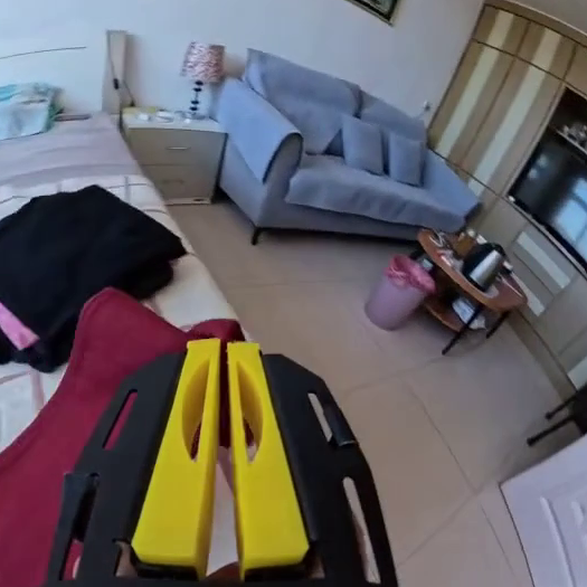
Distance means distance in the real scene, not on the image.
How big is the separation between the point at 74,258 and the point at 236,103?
1704mm

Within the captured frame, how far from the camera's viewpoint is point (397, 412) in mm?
1269

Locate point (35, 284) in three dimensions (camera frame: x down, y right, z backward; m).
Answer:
(-0.036, -0.345, -0.337)

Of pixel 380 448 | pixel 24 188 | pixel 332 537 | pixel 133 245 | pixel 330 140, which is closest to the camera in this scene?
pixel 332 537

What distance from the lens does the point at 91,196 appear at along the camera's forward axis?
1.640 ft

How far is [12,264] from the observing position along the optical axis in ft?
1.17

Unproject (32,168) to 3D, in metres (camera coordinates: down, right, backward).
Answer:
(-0.462, -0.764, -0.746)

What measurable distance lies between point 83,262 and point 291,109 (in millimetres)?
1972

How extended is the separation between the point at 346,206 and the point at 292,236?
39.7 centimetres

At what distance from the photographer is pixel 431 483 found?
3.487ft

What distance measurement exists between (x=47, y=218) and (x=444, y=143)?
3483mm

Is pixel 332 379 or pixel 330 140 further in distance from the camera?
pixel 330 140

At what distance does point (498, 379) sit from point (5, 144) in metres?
2.95

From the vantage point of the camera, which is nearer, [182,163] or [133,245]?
[133,245]

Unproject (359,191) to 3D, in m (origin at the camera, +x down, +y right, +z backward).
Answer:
(-0.604, 0.395, -1.854)

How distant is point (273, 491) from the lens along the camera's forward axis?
0.06 m

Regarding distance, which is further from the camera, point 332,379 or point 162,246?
point 332,379

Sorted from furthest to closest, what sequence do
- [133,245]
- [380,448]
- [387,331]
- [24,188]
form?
1. [387,331]
2. [380,448]
3. [24,188]
4. [133,245]

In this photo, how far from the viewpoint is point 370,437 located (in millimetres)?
1116

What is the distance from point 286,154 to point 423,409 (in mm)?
1350

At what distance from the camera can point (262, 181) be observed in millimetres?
1603

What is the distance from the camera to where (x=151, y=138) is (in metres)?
1.58

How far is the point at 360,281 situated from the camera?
1943mm
